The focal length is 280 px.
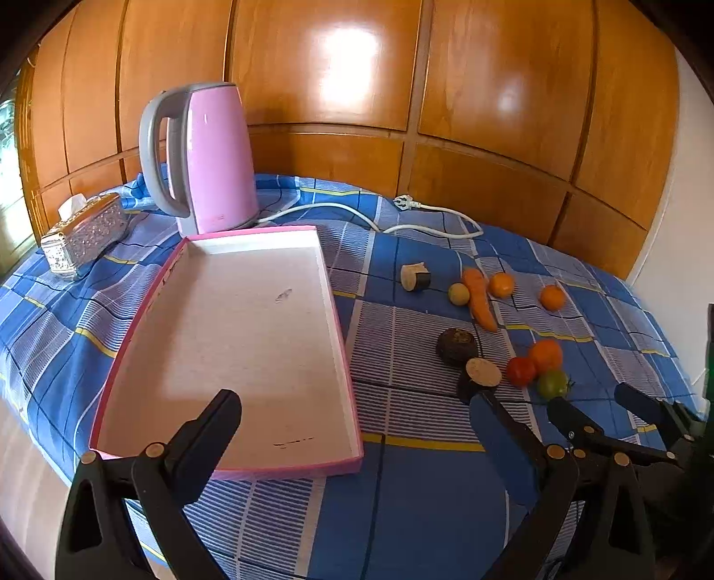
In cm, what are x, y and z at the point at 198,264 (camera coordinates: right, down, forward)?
(-20.5, -6.1, 31.5)

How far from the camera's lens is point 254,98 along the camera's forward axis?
0.406 m

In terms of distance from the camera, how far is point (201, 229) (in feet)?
1.139

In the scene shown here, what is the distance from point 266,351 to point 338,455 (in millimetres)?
107

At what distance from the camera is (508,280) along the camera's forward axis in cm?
32.6

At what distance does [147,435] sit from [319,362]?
15.6cm

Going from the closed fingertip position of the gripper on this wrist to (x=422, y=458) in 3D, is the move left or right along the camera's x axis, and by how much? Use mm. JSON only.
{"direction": "right", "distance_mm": 48}

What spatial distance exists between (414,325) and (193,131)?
37.2cm

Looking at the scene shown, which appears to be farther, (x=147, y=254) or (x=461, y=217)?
(x=461, y=217)

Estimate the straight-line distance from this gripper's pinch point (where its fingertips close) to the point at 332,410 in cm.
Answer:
6.9

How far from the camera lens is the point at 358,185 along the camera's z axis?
518 millimetres

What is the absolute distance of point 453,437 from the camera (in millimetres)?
180

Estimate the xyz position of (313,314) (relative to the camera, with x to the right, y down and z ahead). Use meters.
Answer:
(-0.040, 0.004, 0.263)

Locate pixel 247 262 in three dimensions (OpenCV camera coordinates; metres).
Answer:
(-0.134, -0.061, 0.324)

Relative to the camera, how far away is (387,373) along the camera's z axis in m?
0.223

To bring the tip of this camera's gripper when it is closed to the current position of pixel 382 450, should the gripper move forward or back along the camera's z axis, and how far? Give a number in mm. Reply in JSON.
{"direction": "forward", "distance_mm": 39}

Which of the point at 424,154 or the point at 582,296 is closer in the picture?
the point at 582,296

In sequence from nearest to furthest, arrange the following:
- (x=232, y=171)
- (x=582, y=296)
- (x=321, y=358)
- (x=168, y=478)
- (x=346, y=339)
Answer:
(x=168, y=478)
(x=321, y=358)
(x=346, y=339)
(x=232, y=171)
(x=582, y=296)

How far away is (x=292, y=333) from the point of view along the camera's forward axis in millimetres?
242

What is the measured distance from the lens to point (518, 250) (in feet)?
1.499

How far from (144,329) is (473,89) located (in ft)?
2.061

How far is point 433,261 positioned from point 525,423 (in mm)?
248

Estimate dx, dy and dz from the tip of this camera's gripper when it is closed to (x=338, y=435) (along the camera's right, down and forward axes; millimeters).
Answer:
(-10, 50, 42)

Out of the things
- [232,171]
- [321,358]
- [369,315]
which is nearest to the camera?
[321,358]

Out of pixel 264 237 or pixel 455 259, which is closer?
pixel 264 237

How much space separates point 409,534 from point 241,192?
0.441 metres

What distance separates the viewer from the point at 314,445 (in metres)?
0.165
